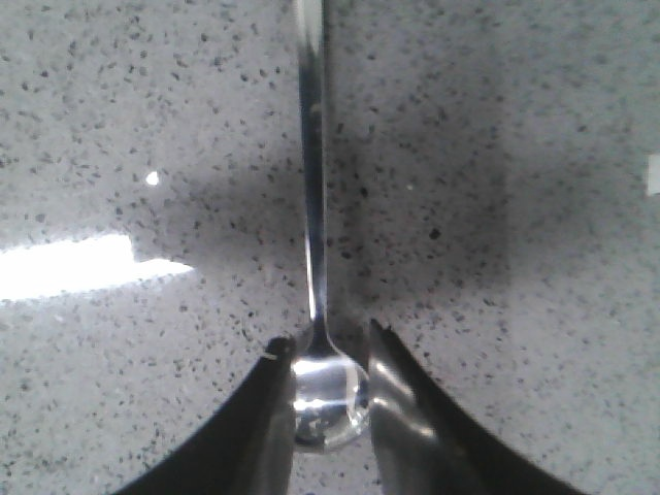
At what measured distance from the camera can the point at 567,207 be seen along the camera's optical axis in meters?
0.166

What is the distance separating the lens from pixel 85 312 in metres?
0.155

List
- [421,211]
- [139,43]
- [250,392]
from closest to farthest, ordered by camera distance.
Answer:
[250,392] < [139,43] < [421,211]

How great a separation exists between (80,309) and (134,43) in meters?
0.079

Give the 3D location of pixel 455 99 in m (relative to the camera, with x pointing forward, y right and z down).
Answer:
(0.153, 0.039, -0.041)

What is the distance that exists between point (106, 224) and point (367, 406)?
10.1cm

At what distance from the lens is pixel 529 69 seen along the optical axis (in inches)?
6.05

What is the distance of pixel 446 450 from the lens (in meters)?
0.070

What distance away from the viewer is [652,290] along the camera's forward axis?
0.579ft

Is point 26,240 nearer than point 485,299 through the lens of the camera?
Yes

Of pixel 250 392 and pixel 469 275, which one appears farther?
pixel 469 275

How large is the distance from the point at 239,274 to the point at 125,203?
0.129 ft

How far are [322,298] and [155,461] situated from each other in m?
0.078

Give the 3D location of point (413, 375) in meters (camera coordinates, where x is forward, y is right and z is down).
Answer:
(0.092, 0.016, 0.025)

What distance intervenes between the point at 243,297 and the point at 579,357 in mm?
119

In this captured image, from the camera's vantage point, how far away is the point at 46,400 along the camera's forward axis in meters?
0.160

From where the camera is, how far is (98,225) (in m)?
0.150

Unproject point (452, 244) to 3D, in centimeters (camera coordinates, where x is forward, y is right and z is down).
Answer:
(16.4, 4.0, 0.3)

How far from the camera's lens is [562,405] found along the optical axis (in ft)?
0.603

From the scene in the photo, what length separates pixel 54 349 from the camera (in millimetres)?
157

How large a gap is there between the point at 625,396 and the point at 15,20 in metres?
0.228

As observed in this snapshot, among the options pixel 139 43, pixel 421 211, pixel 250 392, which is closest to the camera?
pixel 250 392

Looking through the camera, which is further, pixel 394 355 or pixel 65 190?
pixel 65 190
